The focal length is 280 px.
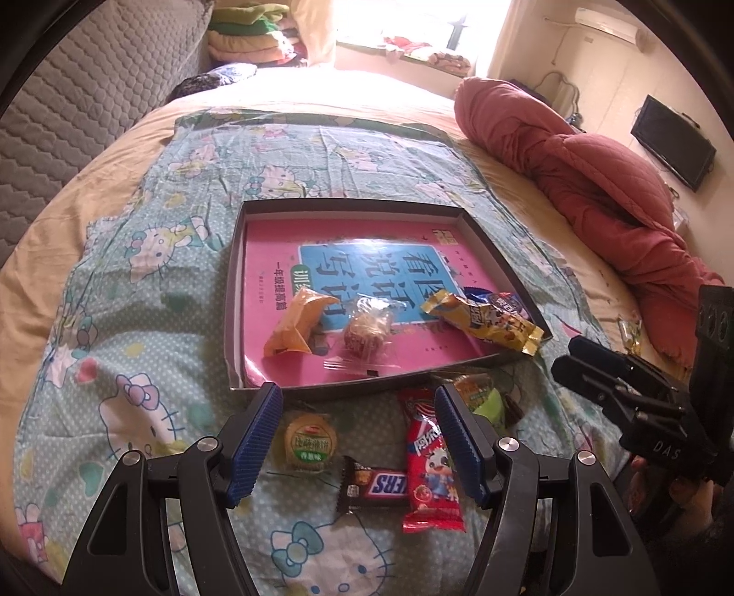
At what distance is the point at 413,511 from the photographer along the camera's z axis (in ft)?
0.429

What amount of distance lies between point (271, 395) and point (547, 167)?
0.873 metres

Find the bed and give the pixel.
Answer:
(115, 151)

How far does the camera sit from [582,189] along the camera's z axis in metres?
0.542

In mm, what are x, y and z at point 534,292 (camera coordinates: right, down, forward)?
(248, -32, 352)

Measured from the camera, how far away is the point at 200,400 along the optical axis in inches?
6.69

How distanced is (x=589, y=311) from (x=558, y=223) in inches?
12.05

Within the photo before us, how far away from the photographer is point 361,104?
711mm

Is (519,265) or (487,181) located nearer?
(519,265)

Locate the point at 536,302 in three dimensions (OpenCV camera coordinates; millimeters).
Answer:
(245, -17, 343)

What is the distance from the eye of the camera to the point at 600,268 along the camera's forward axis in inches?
18.64

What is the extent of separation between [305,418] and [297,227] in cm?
22.0

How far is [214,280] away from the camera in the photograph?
0.796 feet

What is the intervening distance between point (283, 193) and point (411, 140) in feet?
1.377

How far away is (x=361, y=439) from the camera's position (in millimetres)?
190

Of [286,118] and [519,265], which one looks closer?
[519,265]

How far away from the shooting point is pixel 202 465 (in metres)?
0.061

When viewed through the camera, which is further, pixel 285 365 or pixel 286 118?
pixel 286 118
